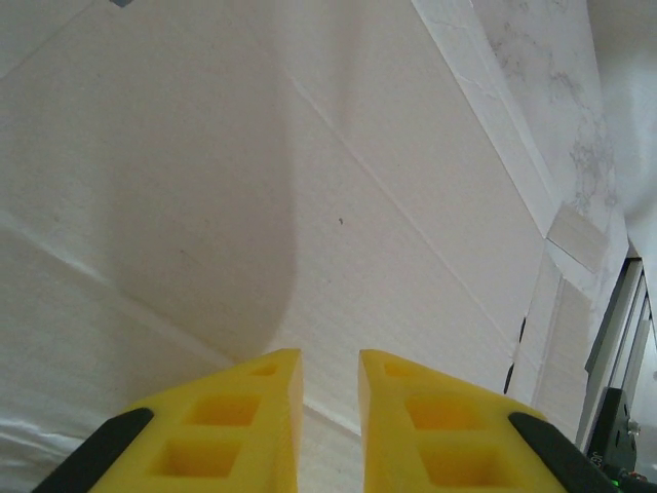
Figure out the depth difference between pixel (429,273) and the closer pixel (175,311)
About 6.3cm further away.
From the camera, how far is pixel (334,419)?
I'd estimate 11.0cm.
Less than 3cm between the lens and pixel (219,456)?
Nope
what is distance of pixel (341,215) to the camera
Close to 12.0cm.
